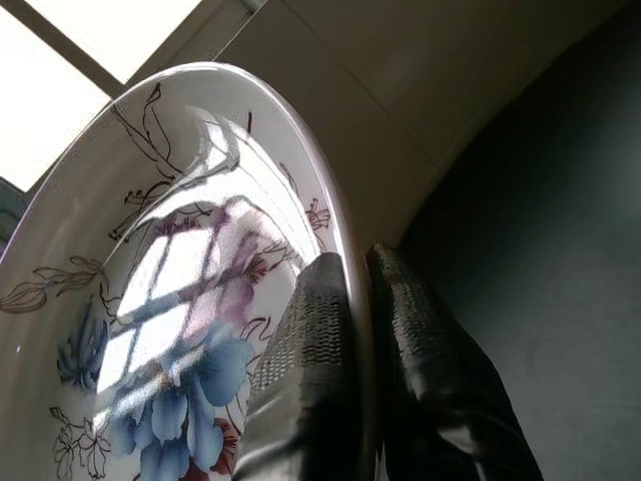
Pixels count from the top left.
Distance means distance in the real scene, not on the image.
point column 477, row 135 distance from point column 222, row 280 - 39.7 cm.
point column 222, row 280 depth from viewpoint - 13.9 cm.
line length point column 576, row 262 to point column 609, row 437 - 10.9 cm.
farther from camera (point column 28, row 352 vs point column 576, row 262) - Point column 576, row 262.
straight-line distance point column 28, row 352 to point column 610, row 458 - 26.8 cm.
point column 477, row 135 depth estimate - 45.2 cm.
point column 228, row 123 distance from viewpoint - 13.9 cm.
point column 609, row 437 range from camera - 18.6 cm.
